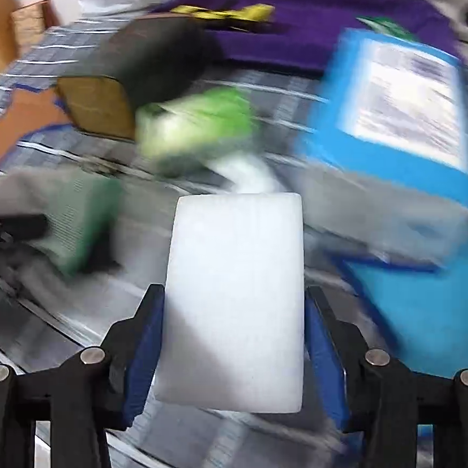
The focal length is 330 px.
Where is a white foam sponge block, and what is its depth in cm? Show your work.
Position in the image: (233, 319)
Opposite edges: (166, 299), (303, 303)
Span in the image = sqrt((303 - 166)^2 + (303 - 299)^2) = 137 px
Physical span: about 4.7 cm
Depth = focal length * physical span / span in the image = 330 * 4.7 / 137 = 11.3 cm
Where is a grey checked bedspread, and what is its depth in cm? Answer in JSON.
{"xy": [203, 465], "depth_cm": 11.6}
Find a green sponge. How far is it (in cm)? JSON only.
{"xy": [84, 204], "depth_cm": 19.6}
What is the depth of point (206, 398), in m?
0.096
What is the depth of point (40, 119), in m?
0.292
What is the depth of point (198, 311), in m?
0.107
